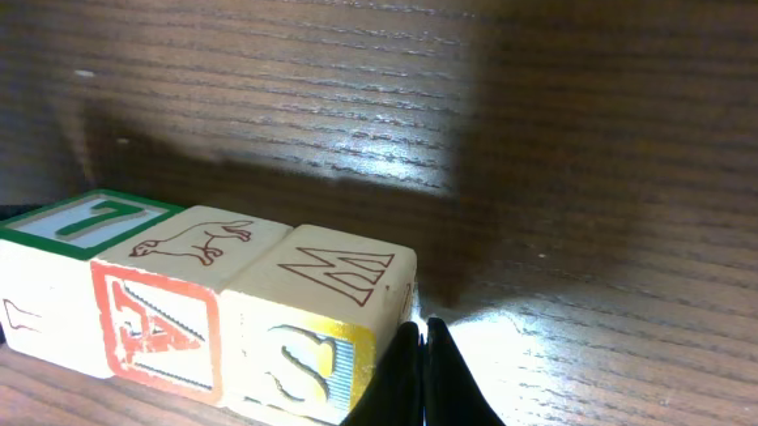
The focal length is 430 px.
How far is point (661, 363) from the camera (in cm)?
9.3
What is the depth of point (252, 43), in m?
0.09
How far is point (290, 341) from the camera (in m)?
0.08
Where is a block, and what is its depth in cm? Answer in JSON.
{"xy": [54, 237], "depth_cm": 9.1}
